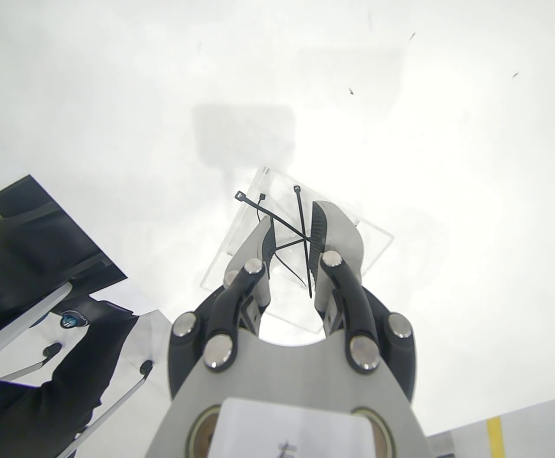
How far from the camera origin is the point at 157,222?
6.11 inches

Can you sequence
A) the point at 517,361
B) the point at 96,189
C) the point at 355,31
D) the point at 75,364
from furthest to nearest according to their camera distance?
the point at 75,364
the point at 517,361
the point at 96,189
the point at 355,31

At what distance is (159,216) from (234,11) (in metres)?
0.15

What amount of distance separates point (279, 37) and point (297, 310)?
0.22m

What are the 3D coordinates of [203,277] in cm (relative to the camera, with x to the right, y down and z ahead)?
(-8.2, 5.7, 17.4)

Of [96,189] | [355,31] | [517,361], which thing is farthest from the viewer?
[517,361]

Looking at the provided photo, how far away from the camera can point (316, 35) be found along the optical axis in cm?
11.8

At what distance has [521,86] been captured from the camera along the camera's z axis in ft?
0.43

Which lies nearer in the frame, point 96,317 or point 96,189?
point 96,189

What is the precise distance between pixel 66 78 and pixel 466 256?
327 millimetres

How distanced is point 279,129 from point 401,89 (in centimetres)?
8.6

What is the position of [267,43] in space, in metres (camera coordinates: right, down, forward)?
(-0.016, -0.105, 0.119)

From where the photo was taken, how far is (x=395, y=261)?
17.4 centimetres

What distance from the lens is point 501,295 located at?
0.19 m

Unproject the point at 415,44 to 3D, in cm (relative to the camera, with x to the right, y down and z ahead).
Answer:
(7.6, -10.6, 12.1)

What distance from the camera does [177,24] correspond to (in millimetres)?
115

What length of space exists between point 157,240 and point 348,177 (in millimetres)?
164

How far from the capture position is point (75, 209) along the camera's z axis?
148 mm

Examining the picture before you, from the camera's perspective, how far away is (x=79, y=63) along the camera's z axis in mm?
119

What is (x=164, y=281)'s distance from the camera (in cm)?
17.4

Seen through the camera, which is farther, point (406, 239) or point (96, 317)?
point (96, 317)

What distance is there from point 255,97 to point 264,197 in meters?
0.07

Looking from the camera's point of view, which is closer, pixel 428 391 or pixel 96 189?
pixel 96 189
